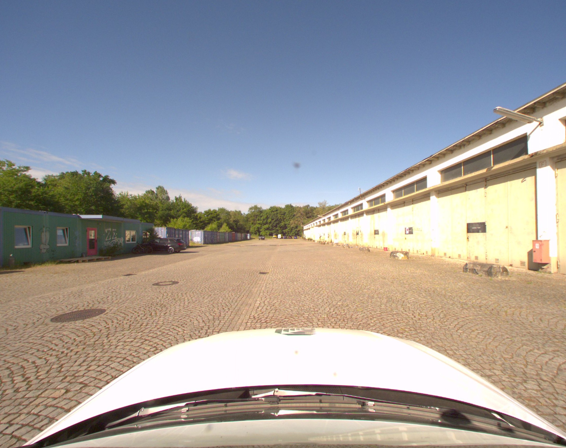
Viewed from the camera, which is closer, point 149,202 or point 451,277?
point 451,277

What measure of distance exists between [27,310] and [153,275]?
4757 mm

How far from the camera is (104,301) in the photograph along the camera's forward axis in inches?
236

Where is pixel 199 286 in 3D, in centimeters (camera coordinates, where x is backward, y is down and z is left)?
(-747, 188, 252)

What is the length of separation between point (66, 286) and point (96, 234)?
1288 cm

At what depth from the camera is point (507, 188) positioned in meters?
9.35

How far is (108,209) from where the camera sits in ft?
158

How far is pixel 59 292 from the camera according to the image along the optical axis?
7.49m

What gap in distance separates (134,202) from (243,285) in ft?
212

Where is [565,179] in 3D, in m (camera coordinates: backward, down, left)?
(-7.36, -1.34, -8.77)

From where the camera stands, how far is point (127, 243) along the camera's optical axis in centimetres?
2325

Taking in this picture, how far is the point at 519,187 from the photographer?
8851mm

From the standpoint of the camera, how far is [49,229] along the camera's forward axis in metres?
15.2

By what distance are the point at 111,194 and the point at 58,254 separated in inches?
1551

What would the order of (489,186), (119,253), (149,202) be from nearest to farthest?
(489,186), (119,253), (149,202)

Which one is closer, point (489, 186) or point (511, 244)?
point (511, 244)

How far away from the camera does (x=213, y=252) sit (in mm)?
24629

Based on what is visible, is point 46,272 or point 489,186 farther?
point 46,272

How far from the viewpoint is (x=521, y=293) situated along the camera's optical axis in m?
5.31

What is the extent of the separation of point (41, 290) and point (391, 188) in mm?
20482

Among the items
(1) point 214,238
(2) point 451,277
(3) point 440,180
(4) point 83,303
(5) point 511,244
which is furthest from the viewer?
(1) point 214,238

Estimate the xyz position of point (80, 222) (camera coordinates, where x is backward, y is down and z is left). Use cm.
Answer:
(-1757, -5, 1398)

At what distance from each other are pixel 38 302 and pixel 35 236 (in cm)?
1139
